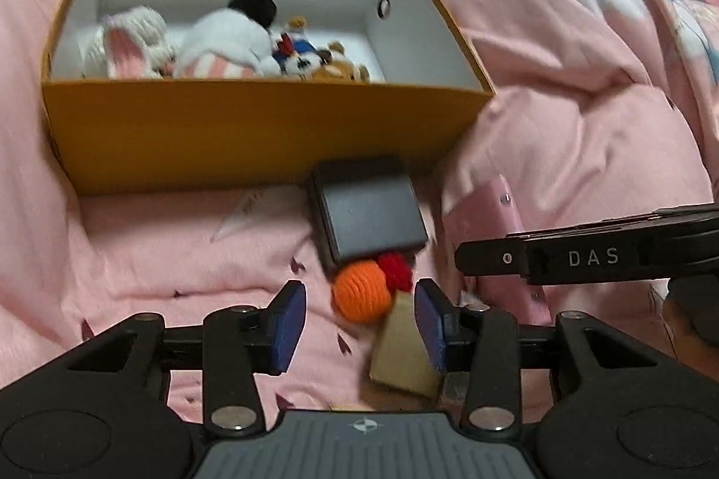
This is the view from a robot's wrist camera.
Question: To put the pink case at pixel (x=487, y=213) where the yellow box at pixel (x=177, y=131) is, should it go right or left in the photo?
Answer: Left.

Question: Left or right: which way does the orange crochet ball travel to reach the pink case at pixel (x=487, y=213) in this shot?
Answer: Right.

Question: is a 2 centimetres opening between the fingers too small for the orange crochet ball?
Answer: Yes.

Question: Which vertical direction in the image is the yellow box at pixel (x=177, y=131) from the pink case at pixel (x=487, y=213)? Answer up or down.
Answer: Up.

Question: To get the orange crochet ball to the pink case at pixel (x=487, y=213), which way does it have to go in the frame: down or up?
Answer: Up.

